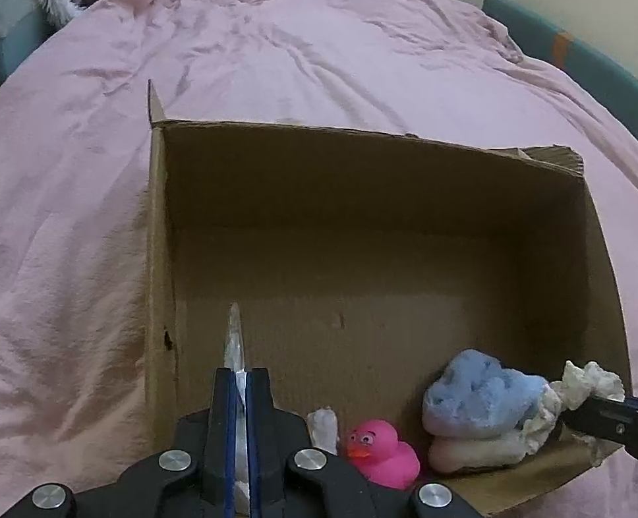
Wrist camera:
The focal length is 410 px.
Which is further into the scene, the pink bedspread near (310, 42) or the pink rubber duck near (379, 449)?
The pink bedspread
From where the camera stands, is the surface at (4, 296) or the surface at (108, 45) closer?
The surface at (4, 296)
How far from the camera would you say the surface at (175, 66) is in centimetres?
51.9 centimetres
